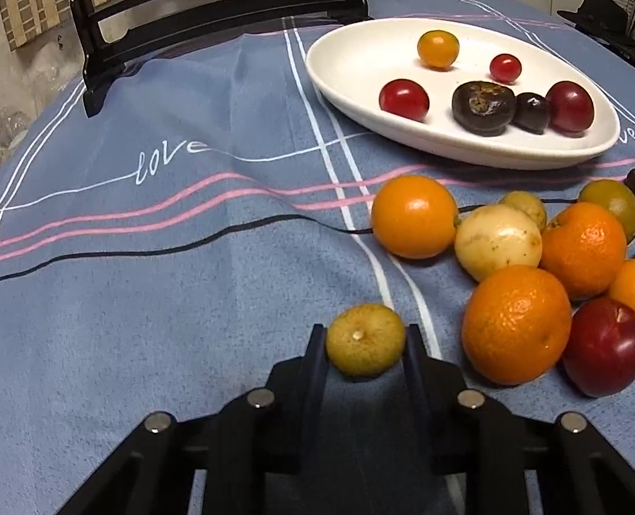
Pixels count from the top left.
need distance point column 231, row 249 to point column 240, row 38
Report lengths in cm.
The real-world distance between point column 231, row 249 and point column 240, row 38 is approximately 33.7 cm.
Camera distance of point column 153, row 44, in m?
Point column 153, row 44 has a depth from the camera of 0.337 m.
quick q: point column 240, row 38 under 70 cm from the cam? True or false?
true
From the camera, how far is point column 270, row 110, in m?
In camera coordinates, point column 270, row 110 has a depth of 0.239 m.
